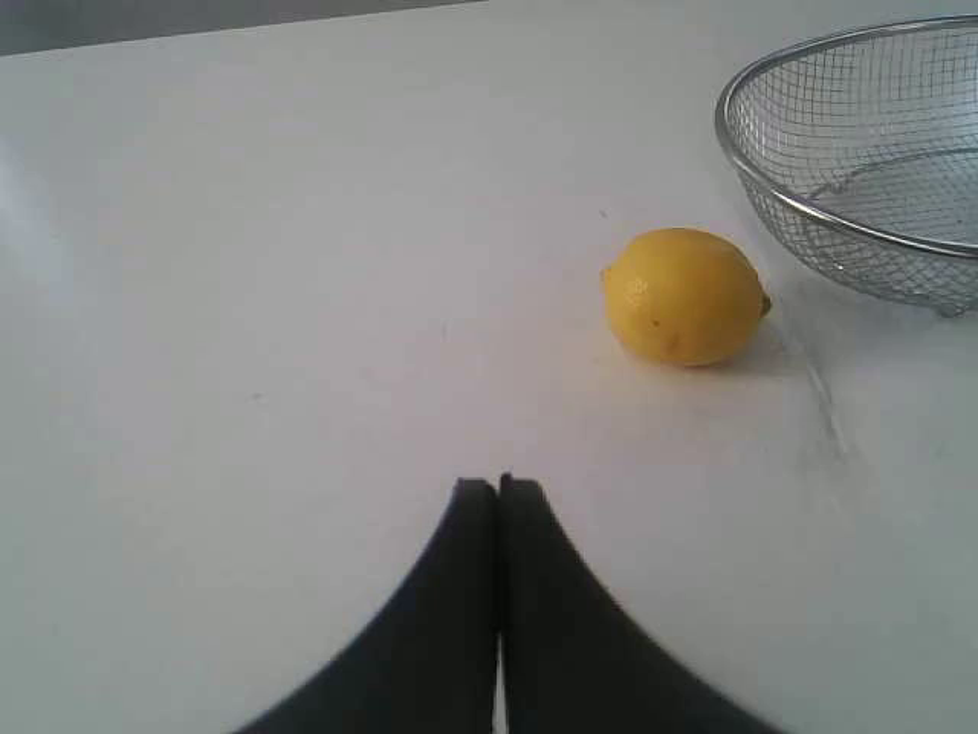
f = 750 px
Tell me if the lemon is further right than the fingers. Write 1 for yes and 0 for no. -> 1
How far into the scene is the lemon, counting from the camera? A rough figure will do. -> 28 centimeters
